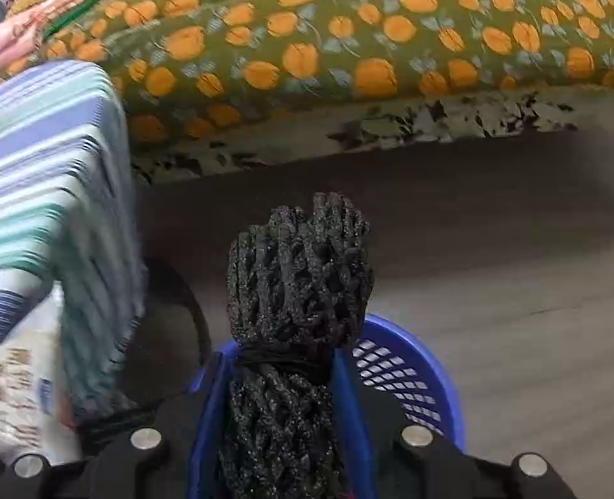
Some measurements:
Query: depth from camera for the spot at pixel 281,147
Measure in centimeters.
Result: 62.4 centimeters
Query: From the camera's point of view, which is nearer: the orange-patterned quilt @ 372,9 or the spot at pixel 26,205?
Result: the spot at pixel 26,205
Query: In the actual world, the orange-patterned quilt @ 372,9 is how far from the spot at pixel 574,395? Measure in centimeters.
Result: 63.6 centimeters
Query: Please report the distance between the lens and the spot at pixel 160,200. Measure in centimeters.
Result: 85.6 centimeters
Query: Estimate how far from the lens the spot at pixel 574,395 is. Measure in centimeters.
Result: 49.3 centimeters
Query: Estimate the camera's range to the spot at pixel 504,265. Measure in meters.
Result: 0.646 meters
